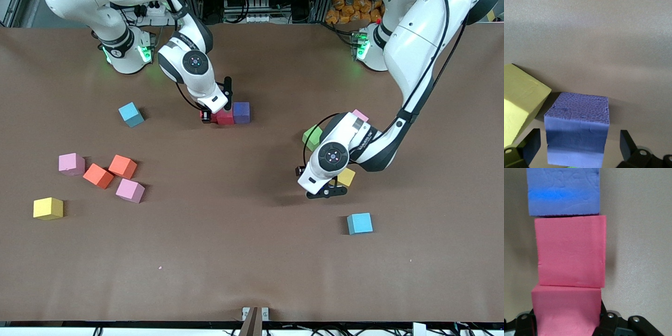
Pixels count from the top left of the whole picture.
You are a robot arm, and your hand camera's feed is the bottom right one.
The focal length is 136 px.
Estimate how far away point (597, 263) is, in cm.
10.5
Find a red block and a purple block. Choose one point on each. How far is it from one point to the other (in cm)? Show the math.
Red block: pixel (567, 311), depth ≈ 11.4 cm
Purple block: pixel (564, 190), depth ≈ 9.6 cm
Offset across the image ≈ 9.5 cm
Depth offset = 11.4 - 9.6 = 1.8 cm
Distance = √(offset across the image² + depth offset²) = √(9.5² + 1.8²) = 9.7 cm
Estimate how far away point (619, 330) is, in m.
0.102
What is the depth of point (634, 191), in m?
0.148
